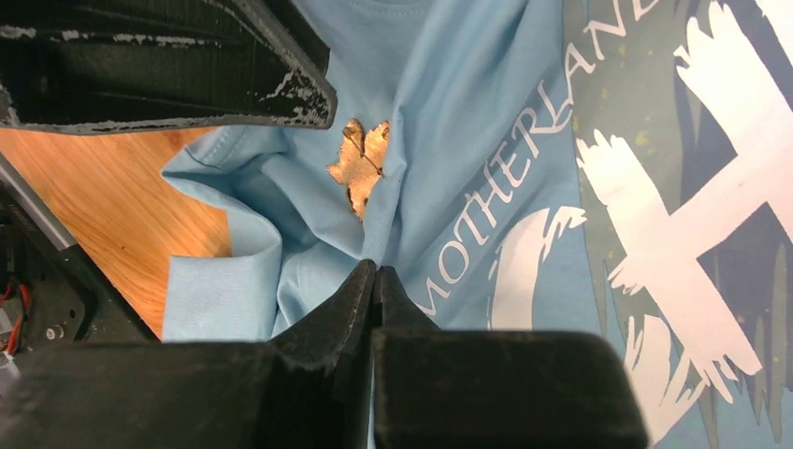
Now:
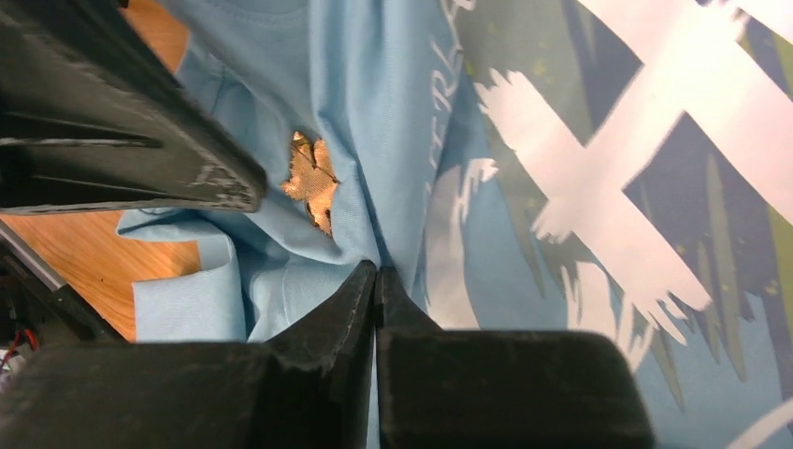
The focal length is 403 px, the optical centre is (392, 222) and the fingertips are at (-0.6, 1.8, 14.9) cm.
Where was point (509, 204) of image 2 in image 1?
[589, 252]
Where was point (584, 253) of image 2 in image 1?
[653, 308]
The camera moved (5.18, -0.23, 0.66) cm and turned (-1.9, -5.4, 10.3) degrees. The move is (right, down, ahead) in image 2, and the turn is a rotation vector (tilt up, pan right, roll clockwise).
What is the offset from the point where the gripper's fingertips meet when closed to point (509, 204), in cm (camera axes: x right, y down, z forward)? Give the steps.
Same point in image 1: (589, 252)
Lens distortion: small
With the camera's turn undone = (589, 252) rotated by (1.9, 5.4, -10.3) degrees = (639, 199)
Shift in x = 639 - 509 = 130 px
Pixels from centre = 639 - 392 = 247 px
Depth = (focal length * move right - pixels from centre * move ahead) / shift = (403 * 5.18 - 247 * 0.66) / 130 = (2087.54 - 163.02) / 130 = 1924.52 / 130 = 14.8 cm
Right of the camera = (x - centre x) * depth / focal length = (509 - 392) * 14.8 / 403 = 4.3 cm
Down from the camera = (y - centre y) * depth / focal length = (204 - 222) * 14.8 / 403 = -0.7 cm
From the fingertips = (right, down, depth) - fingertips = (4.3, -0.7, 14.8) - (-0.6, 1.8, 14.9) = (4.9, -2.5, -0.1) cm
If I closed now, would that point be between the fingertips? no
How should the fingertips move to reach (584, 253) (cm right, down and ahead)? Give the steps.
Same point in image 1: (653, 308)
Lens distortion: small
With the camera's turn undone = (653, 308) rotated by (1.9, 5.4, -10.3) degrees = (720, 245)
Shift in x = 720 - 584 = 136 px
Pixels from centre = 720 - 392 = 328 px
Depth = (focal length * move right - pixels from centre * move ahead) / shift = (403 * 5.18 - 328 * 0.66) / 136 = (2087.54 - 216.48) / 136 = 1871.06 / 136 = 13.8 cm
Right of the camera = (x - centre x) * depth / focal length = (584 - 392) * 13.8 / 403 = 6.6 cm
Down from the camera = (y - centre y) * depth / focal length = (253 - 222) * 13.8 / 403 = 1.1 cm
From the fingertips = (right, down, depth) - fingertips = (6.6, 1.1, 13.8) - (-0.6, 1.8, 14.9) = (7.2, -0.7, -1.1) cm
If I closed now, would that point be between the fingertips? no
